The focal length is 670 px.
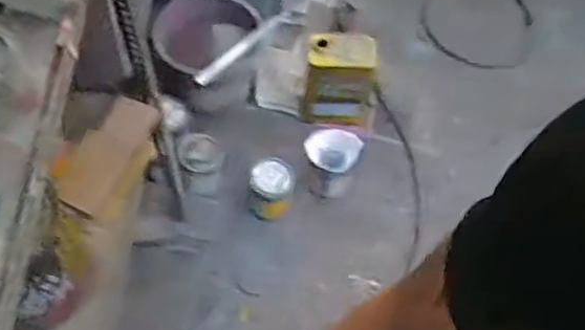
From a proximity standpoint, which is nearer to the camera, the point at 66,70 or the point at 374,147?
the point at 66,70

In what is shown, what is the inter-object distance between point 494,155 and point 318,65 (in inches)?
21.30

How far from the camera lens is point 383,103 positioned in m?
1.62

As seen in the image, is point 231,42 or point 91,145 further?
point 231,42

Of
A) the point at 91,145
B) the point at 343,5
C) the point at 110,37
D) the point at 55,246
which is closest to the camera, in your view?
the point at 55,246

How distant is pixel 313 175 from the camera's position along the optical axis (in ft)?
4.90

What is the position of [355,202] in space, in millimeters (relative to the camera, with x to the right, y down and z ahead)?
(145, 86, 1530)

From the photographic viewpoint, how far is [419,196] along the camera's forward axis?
156.6 centimetres

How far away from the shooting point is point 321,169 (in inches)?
59.25

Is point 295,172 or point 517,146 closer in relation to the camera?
point 295,172

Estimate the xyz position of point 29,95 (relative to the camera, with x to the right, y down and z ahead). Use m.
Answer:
(-0.255, -0.067, 0.642)

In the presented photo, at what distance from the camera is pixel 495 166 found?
1711 millimetres

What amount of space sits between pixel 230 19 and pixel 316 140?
1.414ft

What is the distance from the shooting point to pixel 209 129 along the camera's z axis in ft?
5.32

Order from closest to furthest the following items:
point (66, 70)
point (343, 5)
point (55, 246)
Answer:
point (66, 70) → point (55, 246) → point (343, 5)

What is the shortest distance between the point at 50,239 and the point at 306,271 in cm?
76.3

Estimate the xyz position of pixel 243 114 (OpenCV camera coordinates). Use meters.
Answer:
(-0.124, -0.128, 1.697)

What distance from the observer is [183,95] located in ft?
5.20

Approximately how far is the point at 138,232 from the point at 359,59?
626mm

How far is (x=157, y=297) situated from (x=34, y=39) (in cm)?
76.7

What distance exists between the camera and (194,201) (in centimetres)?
147.4

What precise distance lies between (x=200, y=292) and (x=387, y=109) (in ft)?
2.05

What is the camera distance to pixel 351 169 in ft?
4.96
